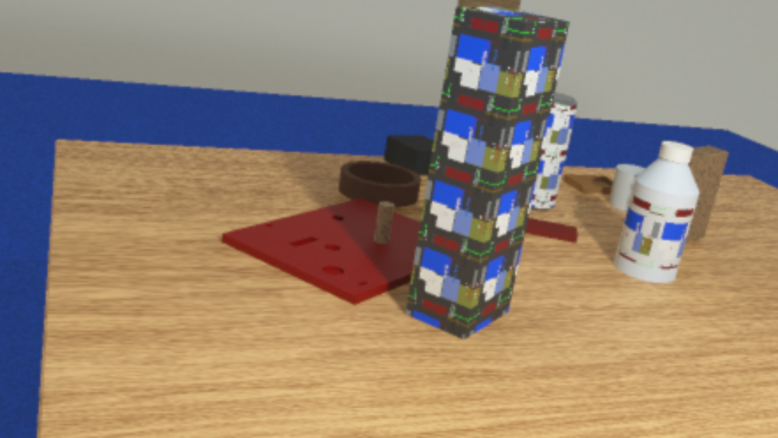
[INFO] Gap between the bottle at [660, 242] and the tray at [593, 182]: 22.1 centimeters
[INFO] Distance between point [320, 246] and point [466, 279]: 17.9 centimeters
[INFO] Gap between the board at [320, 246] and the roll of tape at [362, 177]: 1.2 centimeters
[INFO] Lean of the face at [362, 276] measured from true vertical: 90°
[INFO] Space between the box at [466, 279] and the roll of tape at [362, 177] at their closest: 21.1 centimeters
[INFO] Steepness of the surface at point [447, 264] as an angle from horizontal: 90°
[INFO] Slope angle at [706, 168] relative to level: 90°
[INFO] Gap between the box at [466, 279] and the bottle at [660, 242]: 18.9 centimeters
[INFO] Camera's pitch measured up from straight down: 71°
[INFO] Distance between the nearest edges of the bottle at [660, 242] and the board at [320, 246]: 14.4 centimeters
